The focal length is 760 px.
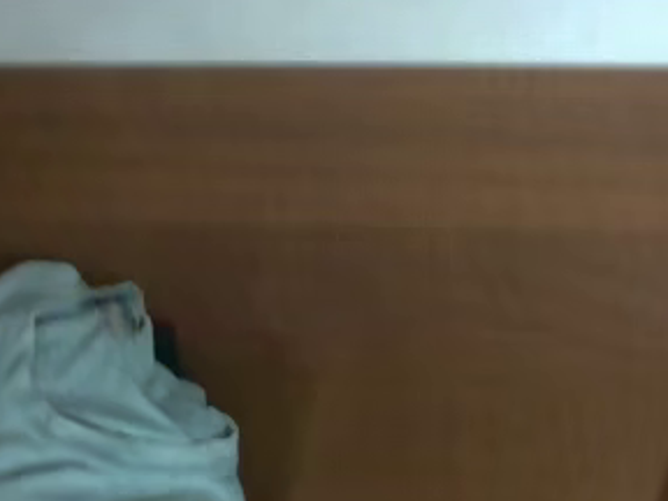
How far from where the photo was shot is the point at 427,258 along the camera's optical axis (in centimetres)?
51.4

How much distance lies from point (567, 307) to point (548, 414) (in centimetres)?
7.3

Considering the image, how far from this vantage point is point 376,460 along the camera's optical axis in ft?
1.474

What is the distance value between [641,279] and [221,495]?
30.3 cm

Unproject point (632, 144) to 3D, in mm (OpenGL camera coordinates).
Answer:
(219, 78, -555)

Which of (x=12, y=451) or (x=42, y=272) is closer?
(x=12, y=451)

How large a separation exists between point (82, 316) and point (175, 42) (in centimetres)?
26.6

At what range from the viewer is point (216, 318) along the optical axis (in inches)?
19.55

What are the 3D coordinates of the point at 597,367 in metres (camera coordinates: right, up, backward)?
(0.164, -0.073, -0.473)

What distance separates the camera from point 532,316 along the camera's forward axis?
49.1cm

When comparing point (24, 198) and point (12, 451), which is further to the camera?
point (24, 198)

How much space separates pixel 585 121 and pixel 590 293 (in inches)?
5.66

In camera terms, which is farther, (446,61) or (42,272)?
(446,61)

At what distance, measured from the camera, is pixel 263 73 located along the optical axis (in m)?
0.599

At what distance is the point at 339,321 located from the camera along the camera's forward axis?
1.618 feet

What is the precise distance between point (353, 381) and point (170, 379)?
4.59 inches

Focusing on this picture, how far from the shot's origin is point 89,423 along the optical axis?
0.379 metres

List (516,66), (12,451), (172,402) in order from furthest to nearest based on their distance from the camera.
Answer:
(516,66), (172,402), (12,451)

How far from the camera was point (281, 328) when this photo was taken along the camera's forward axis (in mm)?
492

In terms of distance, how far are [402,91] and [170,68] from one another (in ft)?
0.619

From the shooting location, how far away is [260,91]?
0.590m

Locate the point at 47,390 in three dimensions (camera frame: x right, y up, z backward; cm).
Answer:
(-14.7, -7.2, -38.6)

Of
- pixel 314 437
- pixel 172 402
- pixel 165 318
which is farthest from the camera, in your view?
pixel 165 318
